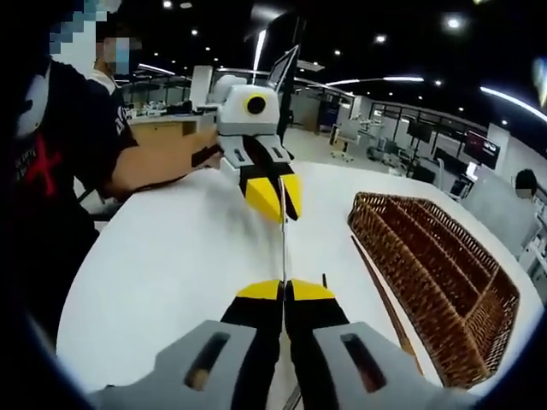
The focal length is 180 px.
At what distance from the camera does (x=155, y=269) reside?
14.6cm

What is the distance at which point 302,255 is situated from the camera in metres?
0.213

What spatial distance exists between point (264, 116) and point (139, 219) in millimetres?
229

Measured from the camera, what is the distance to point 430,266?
7.22 inches

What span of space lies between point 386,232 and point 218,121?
0.248m

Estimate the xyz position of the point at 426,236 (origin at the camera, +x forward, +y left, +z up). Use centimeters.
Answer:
(20.2, -21.2, -5.6)

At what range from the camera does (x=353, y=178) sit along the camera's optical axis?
0.502 meters

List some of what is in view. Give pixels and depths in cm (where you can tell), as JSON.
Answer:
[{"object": "white table", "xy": [162, 265], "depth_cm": 15.5}, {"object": "wicker tray", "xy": [444, 273]}]

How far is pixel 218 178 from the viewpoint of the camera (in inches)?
14.17

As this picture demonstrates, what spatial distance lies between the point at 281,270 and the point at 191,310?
105mm

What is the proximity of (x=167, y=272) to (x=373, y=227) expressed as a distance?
0.257 m

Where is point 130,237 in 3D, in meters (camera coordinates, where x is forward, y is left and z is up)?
(0.170, 0.201, -0.051)

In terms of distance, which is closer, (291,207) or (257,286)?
(257,286)

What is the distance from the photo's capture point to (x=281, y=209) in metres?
0.166

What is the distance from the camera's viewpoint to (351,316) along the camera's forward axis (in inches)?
5.63

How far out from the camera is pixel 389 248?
0.187 metres

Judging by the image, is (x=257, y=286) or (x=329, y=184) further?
(x=329, y=184)

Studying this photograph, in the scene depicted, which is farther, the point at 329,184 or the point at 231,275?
the point at 329,184
